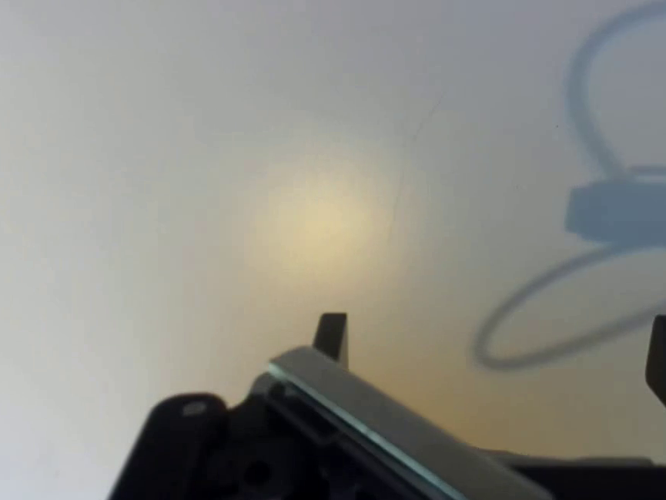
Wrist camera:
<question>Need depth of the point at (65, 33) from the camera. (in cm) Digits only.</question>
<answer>37.8</answer>
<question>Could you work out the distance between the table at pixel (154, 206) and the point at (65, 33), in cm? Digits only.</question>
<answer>12.1</answer>
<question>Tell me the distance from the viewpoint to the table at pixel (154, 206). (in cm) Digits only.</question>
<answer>38.1</answer>
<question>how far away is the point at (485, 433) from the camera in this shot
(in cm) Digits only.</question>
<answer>33.5</answer>
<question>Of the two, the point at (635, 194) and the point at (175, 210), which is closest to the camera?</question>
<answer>point at (635, 194)</answer>
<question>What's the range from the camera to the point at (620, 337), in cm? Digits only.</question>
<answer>30.0</answer>
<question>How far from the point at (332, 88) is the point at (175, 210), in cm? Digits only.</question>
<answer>12.9</answer>
